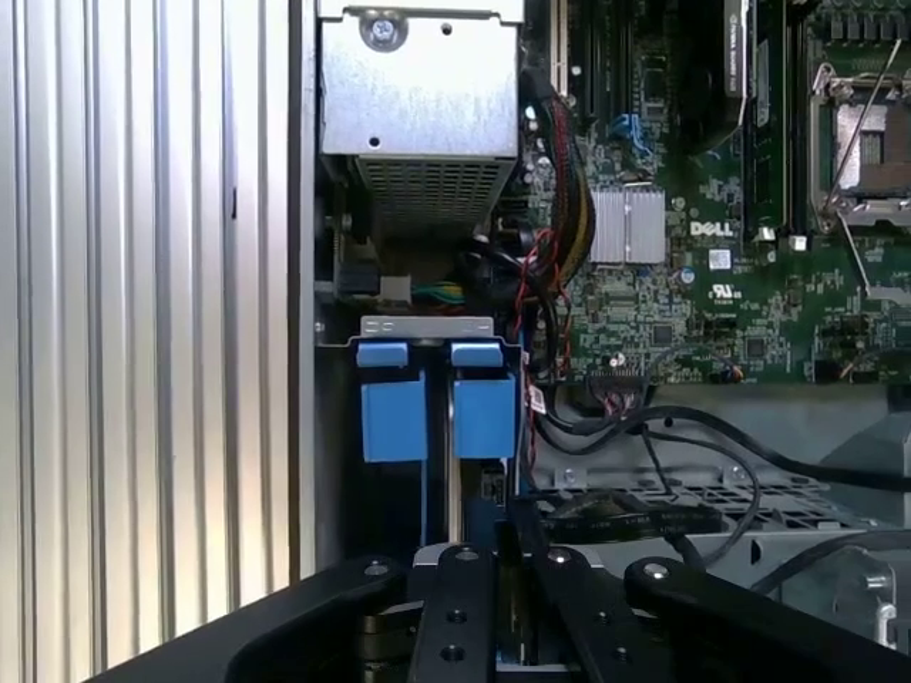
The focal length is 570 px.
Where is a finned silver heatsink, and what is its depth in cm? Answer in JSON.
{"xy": [631, 224], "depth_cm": 32.3}
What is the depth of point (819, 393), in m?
0.349
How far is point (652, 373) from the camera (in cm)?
33.1
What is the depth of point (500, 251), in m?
0.250
